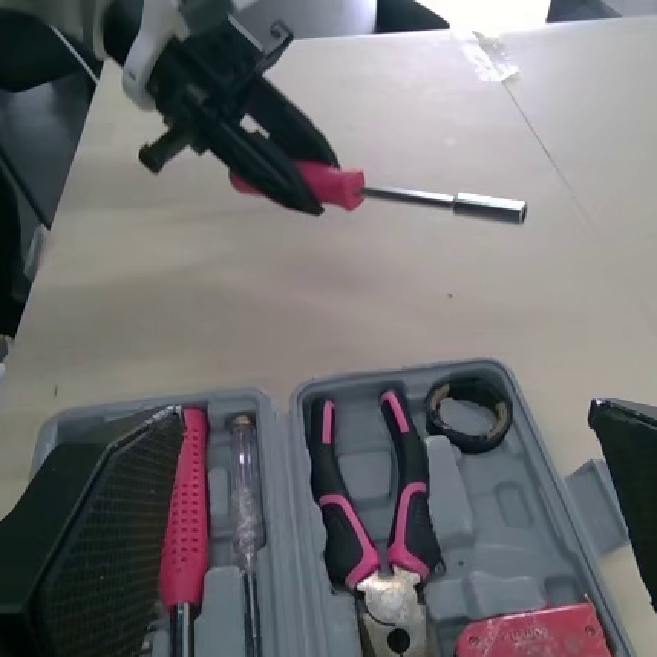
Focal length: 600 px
How wide must the gripper open to fit around the black tape roll? Reply in plain English.
43 millimeters or so.

Between the tool case at pixel x=522, y=532 and the pink-handled pliers, which is further from where the shot was taken? Reply in plain English.
It would be the tool case.

